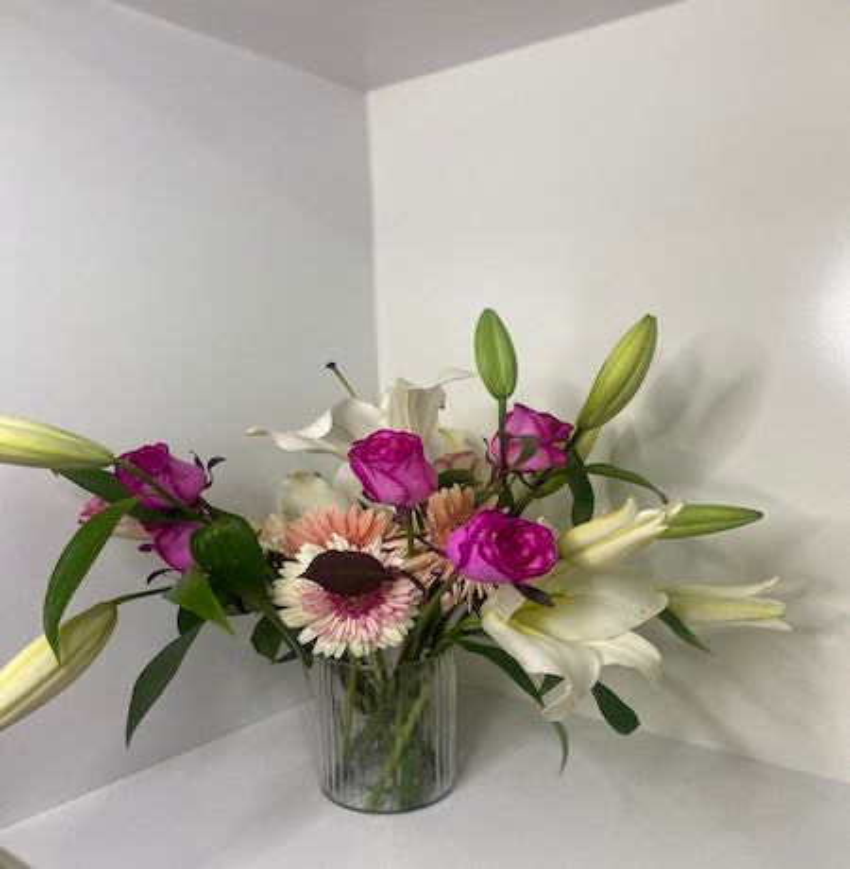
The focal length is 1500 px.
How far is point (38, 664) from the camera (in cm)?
101.1
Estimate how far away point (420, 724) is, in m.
1.146
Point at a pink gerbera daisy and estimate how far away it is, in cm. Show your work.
Pixel: (342, 605)
Endpoints: (272, 588), (414, 614)
Span in pixels = √((414 − 272)² + (614 − 588)²) = 144 px
True span ≈ 10.1 cm
Distance from the camera = focal length × true span / span in pixels = 1500 × 10.1 / 144 = 105.2 cm
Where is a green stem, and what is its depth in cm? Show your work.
Pixel: (399, 749)
Endpoints: (367, 811), (429, 682)
Span in pixels = √((429 − 367)² + (811 − 682)²) = 143 px
True span ≈ 10.8 cm
Distance from the camera = focal length × true span / span in pixels = 1500 × 10.8 / 143 = 113.3 cm
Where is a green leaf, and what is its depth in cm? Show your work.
Pixel: (78, 565)
Endpoints: (44, 633), (125, 499)
Span in pixels = √((125 − 44)² + (633 − 499)²) = 157 px
True span ≈ 10.4 cm
Distance from the camera = focal length × true span / span in pixels = 1500 × 10.4 / 157 = 99.4 cm
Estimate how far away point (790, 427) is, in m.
1.171
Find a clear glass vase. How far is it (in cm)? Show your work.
Pixel: (386, 732)
Endpoints: (380, 664), (391, 811)
Span in pixels = √((391 − 380)² + (811 − 664)²) = 147 px
True span ≈ 11.3 cm
Distance from the camera = focal length × true span / span in pixels = 1500 × 11.3 / 147 = 115.3 cm
